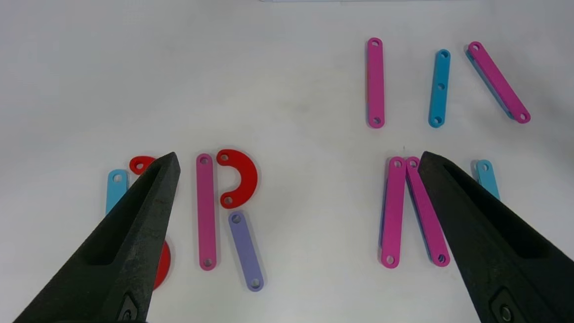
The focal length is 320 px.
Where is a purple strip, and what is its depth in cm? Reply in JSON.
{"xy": [245, 249], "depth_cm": 34.3}
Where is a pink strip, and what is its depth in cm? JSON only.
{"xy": [206, 212], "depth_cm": 35.0}
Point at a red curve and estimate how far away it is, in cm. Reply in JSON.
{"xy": [248, 177], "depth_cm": 36.7}
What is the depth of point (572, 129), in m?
0.428
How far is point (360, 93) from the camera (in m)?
0.416
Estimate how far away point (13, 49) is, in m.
0.391
